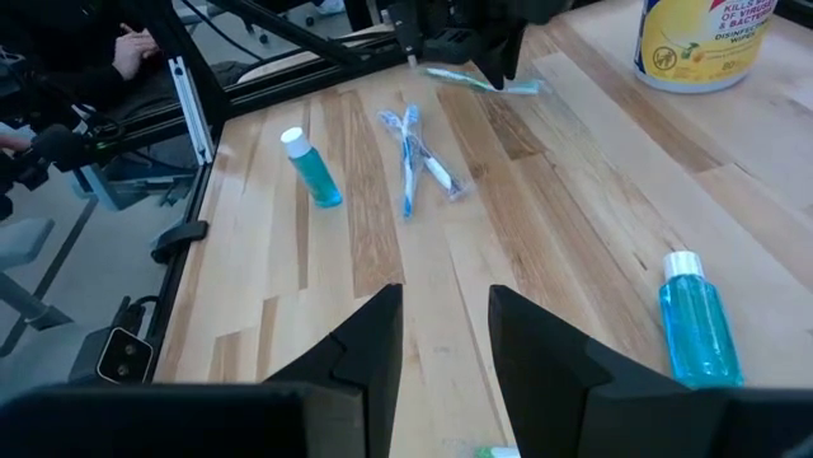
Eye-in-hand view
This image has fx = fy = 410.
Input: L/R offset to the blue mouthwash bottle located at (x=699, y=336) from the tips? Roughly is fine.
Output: Should be 167mm right.
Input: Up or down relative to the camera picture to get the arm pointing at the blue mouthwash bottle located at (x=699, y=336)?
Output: Down, as the camera sees it.
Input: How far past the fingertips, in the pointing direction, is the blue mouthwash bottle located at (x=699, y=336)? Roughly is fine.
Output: Close to 116mm.
